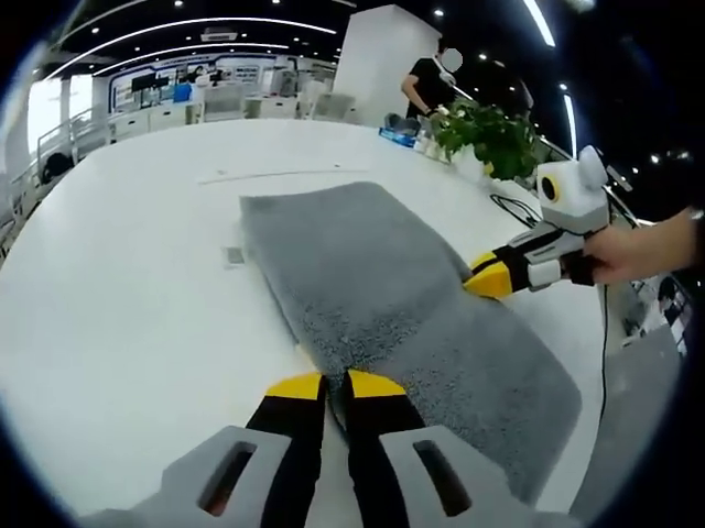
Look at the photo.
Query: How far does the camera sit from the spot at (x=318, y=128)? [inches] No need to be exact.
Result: 28 inches
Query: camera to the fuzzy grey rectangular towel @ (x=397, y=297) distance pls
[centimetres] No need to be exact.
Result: 16 centimetres
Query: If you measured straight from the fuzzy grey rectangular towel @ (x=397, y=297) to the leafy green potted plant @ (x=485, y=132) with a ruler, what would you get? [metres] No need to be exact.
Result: 0.66 metres
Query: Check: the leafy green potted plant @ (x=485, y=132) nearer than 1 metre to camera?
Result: yes
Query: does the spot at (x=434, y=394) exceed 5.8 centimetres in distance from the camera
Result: yes
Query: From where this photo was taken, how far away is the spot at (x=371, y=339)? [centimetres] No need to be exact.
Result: 13 centimetres
